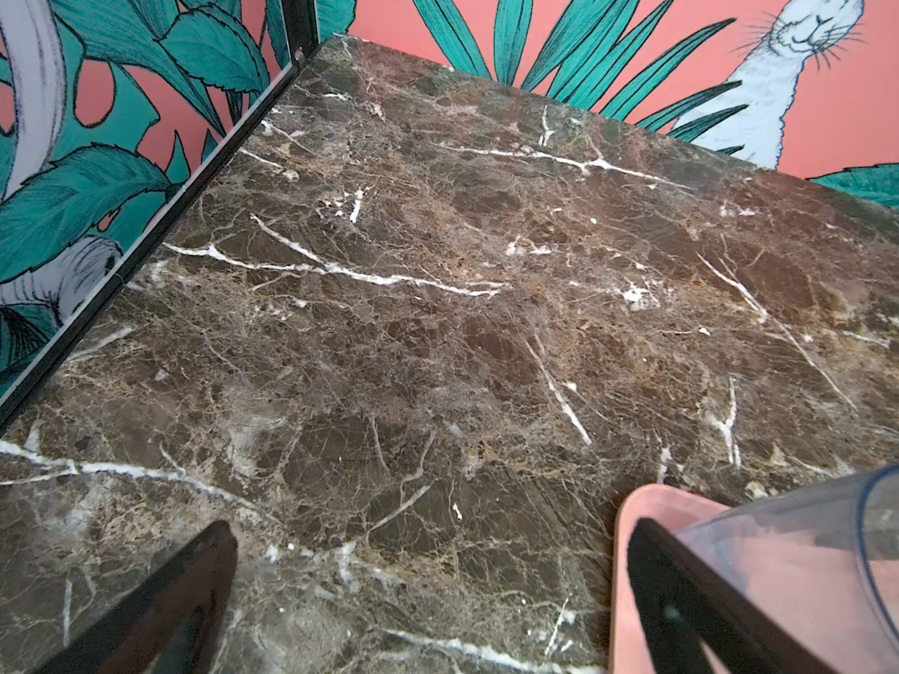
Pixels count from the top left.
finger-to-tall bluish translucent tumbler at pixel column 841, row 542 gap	16.0 cm
